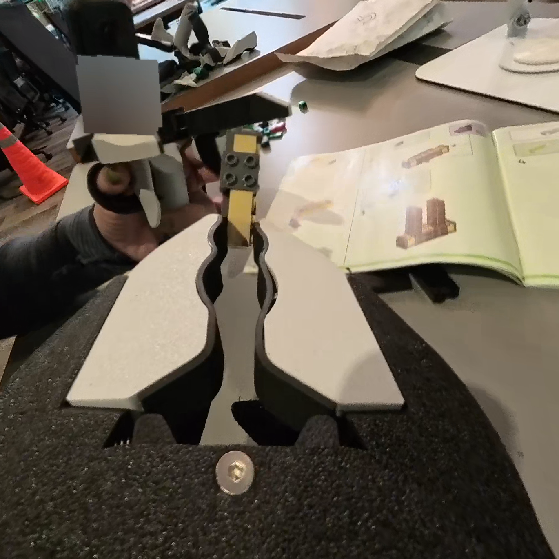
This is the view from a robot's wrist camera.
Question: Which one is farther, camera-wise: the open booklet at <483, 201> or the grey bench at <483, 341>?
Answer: The open booklet.

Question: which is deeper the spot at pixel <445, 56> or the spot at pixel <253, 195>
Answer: The spot at pixel <445, 56>.

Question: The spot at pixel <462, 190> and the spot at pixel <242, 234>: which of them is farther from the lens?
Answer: The spot at pixel <462, 190>.

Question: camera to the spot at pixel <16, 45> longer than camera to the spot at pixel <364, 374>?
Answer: Yes.

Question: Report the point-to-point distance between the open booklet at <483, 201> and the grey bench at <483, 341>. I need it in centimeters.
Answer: 10.4 centimeters.

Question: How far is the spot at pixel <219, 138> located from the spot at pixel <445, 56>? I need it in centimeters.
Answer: 39.6 centimeters.

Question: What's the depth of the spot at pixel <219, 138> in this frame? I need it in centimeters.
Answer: 20.8 centimeters.

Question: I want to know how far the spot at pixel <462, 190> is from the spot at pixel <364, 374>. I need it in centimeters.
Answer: 23.2 centimeters.

